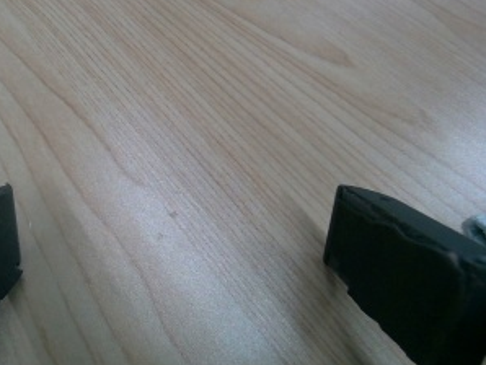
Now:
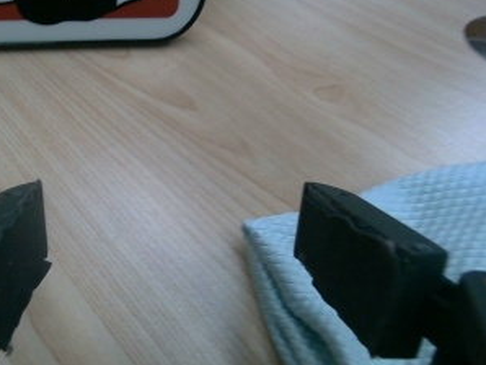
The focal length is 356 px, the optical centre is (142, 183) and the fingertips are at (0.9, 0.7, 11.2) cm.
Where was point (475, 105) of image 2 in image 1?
out of view
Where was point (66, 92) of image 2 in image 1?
[182, 31]
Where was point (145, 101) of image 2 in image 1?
[286, 51]
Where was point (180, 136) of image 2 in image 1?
[336, 97]
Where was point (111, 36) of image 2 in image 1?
out of view
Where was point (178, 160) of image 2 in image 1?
[338, 127]
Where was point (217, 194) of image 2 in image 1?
[394, 174]
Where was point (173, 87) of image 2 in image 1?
[320, 37]
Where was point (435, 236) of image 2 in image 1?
out of view
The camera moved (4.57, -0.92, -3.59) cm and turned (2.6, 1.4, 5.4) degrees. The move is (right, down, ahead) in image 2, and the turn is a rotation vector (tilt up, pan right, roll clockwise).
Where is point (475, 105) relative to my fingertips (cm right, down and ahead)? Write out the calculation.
In image 1: out of view, so can't triangulate
Estimated depth: about 16.9 cm
Right of the camera: about 16.0 cm
Down from the camera: about -3.8 cm
From the fingertips = (right, down, depth) - fingertips = (16.0, -3.8, 16.9) - (0.9, 0.7, 11.2) = (15.1, -4.5, 5.7) cm
Would closing now pinch that exact spot? no
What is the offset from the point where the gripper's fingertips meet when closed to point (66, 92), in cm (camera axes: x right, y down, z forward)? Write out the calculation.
In image 1: (182, 31)
Lens distortion: small
Without the rotation = (182, 31) rotated by (-2.6, -1.4, -5.4) degrees = (159, 47)
Parallax in x = 159 - 66 = 93 px
Pixels from centre = 159 - 142 = 17 px
Depth = (focal length * move right - pixels from centre * move ahead) / parallax = (356 * 4.57 - 17 * (-3.59)) / 93 = (1626.92 - (-61.03)) / 93 = 1687.95 / 93 = 18.2 cm
Right of the camera = (x - centre x) * depth / focal length = (66 - 142) * 18.2 / 356 = -3.9 cm
Down from the camera = (y - centre y) * depth / focal length = (92 - 183) * 18.2 / 356 = -4.7 cm
From the fingertips = (right, down, depth) - fingertips = (-3.9, -4.7, 18.2) - (0.9, 0.7, 11.2) = (-4.8, -5.4, 7.0) cm
Would closing now pinch that exact spot? no
